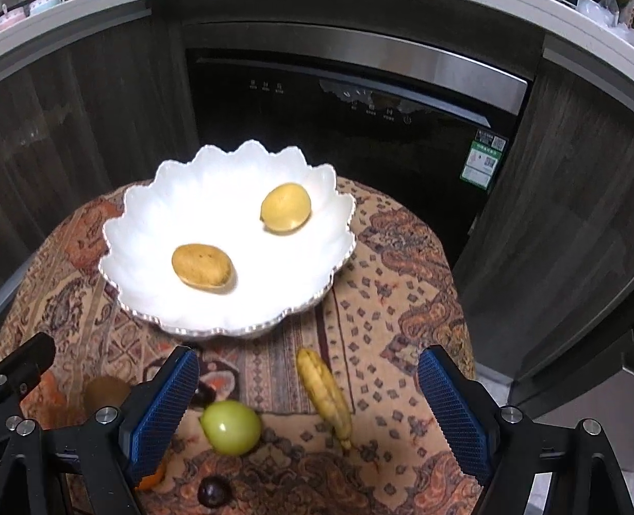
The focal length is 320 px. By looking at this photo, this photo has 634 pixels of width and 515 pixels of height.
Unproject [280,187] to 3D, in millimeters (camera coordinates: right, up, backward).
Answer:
(-42, 81, -365)

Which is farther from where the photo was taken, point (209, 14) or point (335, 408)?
point (209, 14)

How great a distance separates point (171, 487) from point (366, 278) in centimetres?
29.7

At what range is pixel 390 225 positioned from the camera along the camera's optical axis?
416 mm

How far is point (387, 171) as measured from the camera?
0.488m

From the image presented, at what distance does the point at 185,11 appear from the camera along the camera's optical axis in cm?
42.0

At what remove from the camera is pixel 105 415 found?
6.5cm

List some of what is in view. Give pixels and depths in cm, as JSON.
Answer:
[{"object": "white scalloped bowl", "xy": [138, 226], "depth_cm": 34.5}, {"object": "round yellow fruit", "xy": [286, 208], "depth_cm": 35.8}, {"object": "yellow ridged fruit", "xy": [323, 391], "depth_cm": 24.5}, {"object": "green apple", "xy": [230, 427], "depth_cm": 21.1}, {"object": "mango", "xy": [201, 265], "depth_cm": 31.1}]

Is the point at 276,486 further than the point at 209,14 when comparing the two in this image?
No

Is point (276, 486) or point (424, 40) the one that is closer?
point (276, 486)

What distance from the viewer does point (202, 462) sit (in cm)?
21.9

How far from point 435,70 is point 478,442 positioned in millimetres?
411

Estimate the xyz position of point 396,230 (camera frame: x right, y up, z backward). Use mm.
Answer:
(104, 36, -410)

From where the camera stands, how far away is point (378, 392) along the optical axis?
271 millimetres

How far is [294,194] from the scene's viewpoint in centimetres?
36.1

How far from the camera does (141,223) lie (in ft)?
1.145

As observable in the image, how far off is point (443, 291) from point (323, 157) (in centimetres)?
31.2

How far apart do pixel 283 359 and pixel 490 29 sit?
17.25 inches
